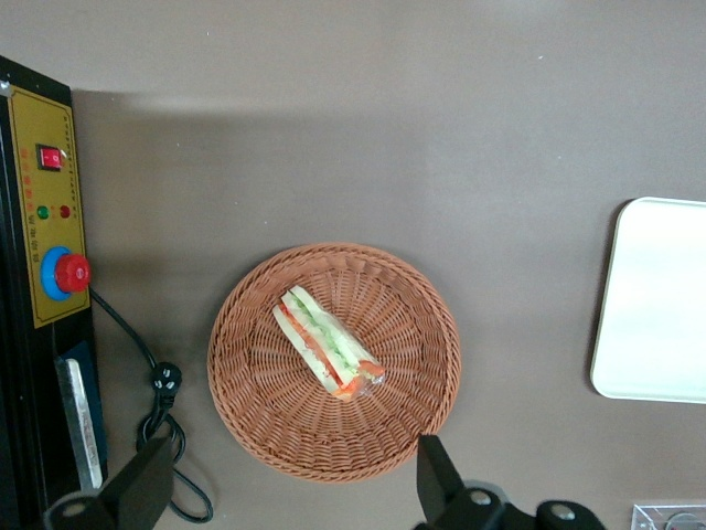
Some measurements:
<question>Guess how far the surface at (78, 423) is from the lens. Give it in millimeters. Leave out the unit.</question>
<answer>440</answer>
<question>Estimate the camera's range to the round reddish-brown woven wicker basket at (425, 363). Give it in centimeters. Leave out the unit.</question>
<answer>53.6</answer>
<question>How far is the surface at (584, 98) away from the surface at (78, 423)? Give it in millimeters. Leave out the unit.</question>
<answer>678</answer>
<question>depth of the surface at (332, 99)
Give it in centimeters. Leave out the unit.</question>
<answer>50.5</answer>
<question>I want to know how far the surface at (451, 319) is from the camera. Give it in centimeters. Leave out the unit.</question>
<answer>49.3</answer>
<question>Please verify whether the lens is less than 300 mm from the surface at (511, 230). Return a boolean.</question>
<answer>false</answer>
